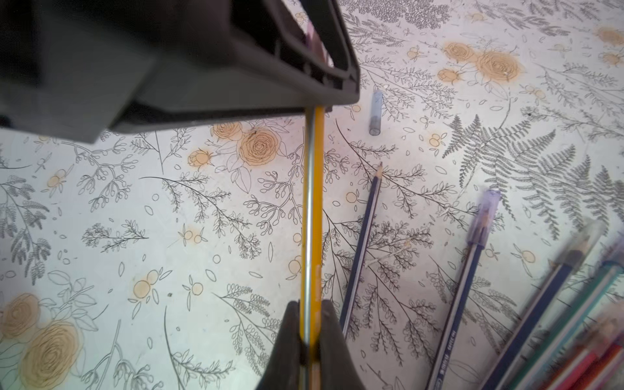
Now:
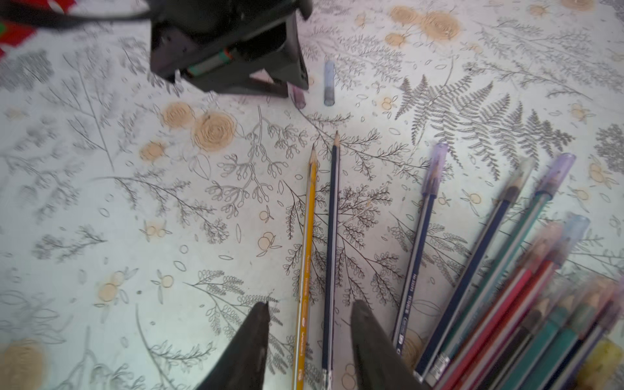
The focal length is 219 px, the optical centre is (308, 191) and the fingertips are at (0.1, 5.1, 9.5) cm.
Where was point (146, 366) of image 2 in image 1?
[166, 372]
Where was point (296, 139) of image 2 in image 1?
[337, 165]
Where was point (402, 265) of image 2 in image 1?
[439, 317]
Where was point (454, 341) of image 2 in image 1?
out of view
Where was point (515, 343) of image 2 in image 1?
out of view
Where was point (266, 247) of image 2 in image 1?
[296, 271]
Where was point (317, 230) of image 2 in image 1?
[350, 262]
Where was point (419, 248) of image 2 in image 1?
[461, 302]
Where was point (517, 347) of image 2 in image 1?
out of view
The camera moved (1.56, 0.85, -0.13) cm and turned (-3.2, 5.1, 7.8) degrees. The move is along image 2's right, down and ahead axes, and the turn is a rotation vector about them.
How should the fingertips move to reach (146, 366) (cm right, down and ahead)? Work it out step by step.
Match in image 1: (166, 372)
Lens distortion: small
With the camera's turn undone = (166, 372) rotated by (3.2, -5.1, -7.8) degrees = (170, 381)
Shift in x = 170 - 146 = 24 px
Pixels from centre = 170 - 308 = -138 px
Depth = (focal length · move right - pixels from centre · move ahead) / shift = (219 · 1.56 - (-138) · (-0.13)) / 24 = (341.64 - 17.94) / 24 = 323.7 / 24 = 13.5 cm
Right of the camera ≈ -10.0 cm
Down from the camera ≈ 10.1 cm
Offset = (right, down, depth) - fingertips = (-10.0, 10.1, 13.5) - (0.1, 5.1, 9.5) = (-10.1, 5.0, 4.0) cm
Between the fingers? no
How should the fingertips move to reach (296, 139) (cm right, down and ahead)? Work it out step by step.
Match in image 1: (337, 165)
Lens distortion: small
With the camera's turn undone = (337, 165) rotated by (3.2, -5.1, -7.8) degrees = (313, 150)
Shift in x = 313 - 296 = 17 px
Pixels from centre = 313 - 308 = 5 px
Depth = (focal length · move right - pixels from centre · move ahead) / shift = (219 · 1.56 - 5 · (-0.13)) / 17 = (341.64 - (-0.65)) / 17 = 342.29 / 17 = 20.1 cm
Right of the camera ≈ -1.1 cm
Down from the camera ≈ -4.4 cm
Offset = (right, down, depth) - fingertips = (-1.1, -4.4, 20.1) - (0.1, 5.1, 9.5) = (-1.2, -9.5, 10.6) cm
Between the fingers? no
